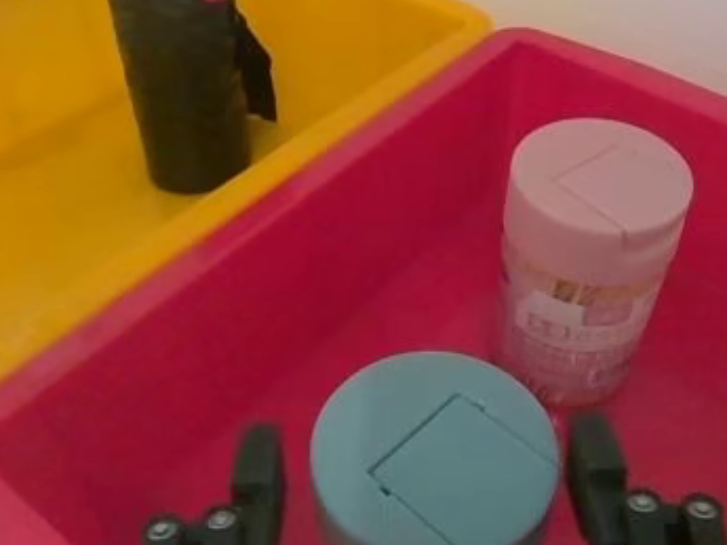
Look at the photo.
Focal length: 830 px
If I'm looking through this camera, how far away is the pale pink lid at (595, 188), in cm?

21.7 centimeters

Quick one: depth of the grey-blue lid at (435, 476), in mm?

155 millimeters

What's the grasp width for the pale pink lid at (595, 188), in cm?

4.5 centimeters

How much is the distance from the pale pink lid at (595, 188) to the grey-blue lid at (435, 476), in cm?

9.7 centimeters

